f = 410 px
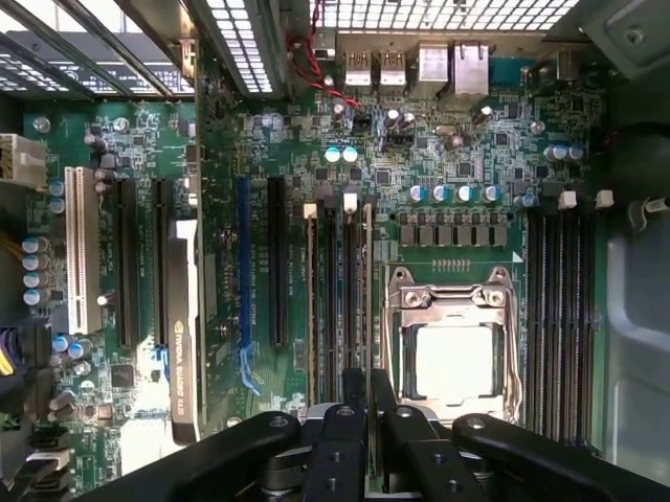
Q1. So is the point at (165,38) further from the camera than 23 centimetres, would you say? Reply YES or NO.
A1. NO

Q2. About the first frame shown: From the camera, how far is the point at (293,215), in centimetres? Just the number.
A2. 22.6

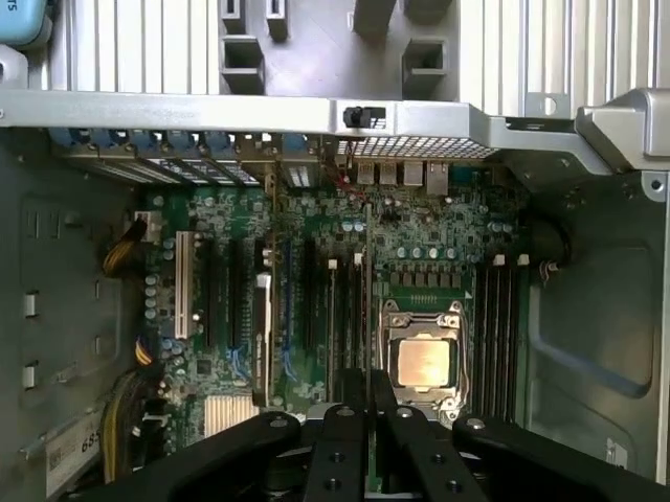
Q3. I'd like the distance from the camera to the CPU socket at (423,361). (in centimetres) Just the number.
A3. 34.1

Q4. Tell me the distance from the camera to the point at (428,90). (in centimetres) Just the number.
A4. 35.0

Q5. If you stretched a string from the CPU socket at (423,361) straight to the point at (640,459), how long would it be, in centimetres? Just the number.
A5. 15.2

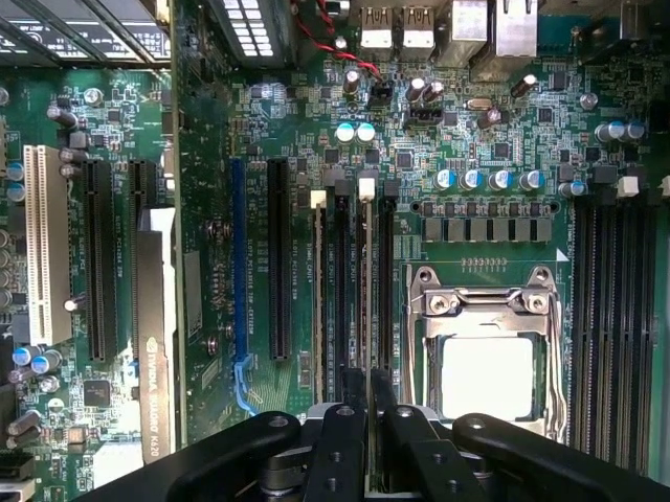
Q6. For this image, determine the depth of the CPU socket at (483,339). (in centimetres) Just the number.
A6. 19.0

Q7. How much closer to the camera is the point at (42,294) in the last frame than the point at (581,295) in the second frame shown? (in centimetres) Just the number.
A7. 10.9

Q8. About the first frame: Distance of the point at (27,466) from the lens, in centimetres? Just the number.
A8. 21.4

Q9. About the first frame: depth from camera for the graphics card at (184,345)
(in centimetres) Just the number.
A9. 15.6

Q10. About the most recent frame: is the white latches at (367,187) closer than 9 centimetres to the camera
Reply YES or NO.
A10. NO

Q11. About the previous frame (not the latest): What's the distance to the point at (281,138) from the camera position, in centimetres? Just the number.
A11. 22.8

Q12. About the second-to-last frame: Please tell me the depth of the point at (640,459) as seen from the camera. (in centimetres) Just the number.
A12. 22.6

